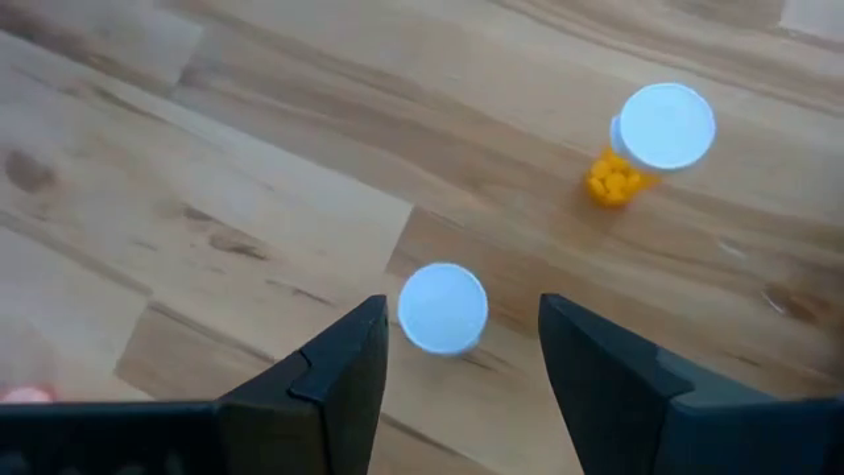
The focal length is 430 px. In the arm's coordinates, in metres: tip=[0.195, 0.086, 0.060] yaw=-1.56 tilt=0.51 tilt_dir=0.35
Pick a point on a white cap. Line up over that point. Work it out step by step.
White cap: at (443, 310)
Going straight down, the gripper lands at: (478, 308)
Gap right in the picture: about -0.010 m
Gap up in the picture: about -0.001 m
Picture right, in the arm's axes = (cos(yaw), sin(yaw)) = (cos(-1.56), sin(-1.56)) = (0.011, -1.000)
Picture up, in the arm's axes = (-sin(yaw), cos(yaw)) = (1.000, 0.011)
Move = gap right * picture right + gap up * picture up = -0.010 * (0.011, -1.000) + (-0.001) * (1.000, 0.011) = (-0.001, 0.010) m
New position = tip + move = (0.195, 0.086) + (-0.001, 0.010) = (0.194, 0.096) m
Length of the move = sqrt((-0.001)^2 + 0.010^2) = 0.010 m
Already lined up (within 0.02 m)? 0.010 < 0.02, so yes
